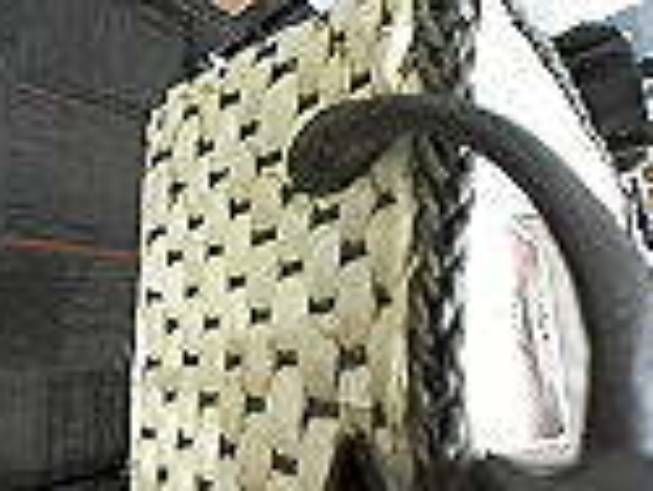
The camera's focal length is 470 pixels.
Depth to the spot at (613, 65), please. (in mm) ~1410 mm
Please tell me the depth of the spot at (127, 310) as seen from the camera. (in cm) ~101 cm
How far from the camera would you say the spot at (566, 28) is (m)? ~1.80 m
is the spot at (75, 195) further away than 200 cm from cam No
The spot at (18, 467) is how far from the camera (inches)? ~31 in
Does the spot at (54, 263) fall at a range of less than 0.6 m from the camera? No
